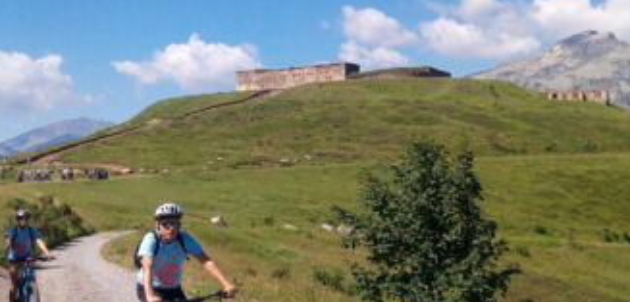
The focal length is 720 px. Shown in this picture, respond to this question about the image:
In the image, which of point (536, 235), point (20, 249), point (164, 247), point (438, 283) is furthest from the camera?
point (536, 235)

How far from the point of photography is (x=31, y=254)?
15153 mm

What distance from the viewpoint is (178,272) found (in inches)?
329

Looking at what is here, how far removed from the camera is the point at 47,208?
42337mm

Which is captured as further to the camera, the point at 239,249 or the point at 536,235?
the point at 536,235

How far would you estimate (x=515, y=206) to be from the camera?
79.0 meters

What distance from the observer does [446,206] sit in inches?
968

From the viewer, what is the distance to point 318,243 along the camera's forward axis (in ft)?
160

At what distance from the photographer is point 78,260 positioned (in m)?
27.9

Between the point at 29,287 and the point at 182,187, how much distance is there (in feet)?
197

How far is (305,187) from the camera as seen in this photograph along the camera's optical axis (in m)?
78.8

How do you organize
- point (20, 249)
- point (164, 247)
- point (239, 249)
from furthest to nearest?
point (239, 249) → point (20, 249) → point (164, 247)

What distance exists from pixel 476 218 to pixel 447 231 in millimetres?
1205

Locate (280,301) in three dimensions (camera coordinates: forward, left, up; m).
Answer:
(17.50, 0.86, -3.70)

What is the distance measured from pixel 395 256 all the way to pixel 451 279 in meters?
2.31

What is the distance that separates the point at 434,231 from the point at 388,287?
2502mm

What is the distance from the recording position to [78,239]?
3842cm

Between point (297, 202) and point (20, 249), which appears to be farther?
point (297, 202)

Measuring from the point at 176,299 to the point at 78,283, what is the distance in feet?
48.4

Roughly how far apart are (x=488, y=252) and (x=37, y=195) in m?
37.4

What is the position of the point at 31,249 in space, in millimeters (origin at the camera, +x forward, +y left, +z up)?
(15128, 6081, -2108)

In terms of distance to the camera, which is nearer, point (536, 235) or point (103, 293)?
point (103, 293)

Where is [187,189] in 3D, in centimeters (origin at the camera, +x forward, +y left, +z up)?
(7270, 1299, -394)
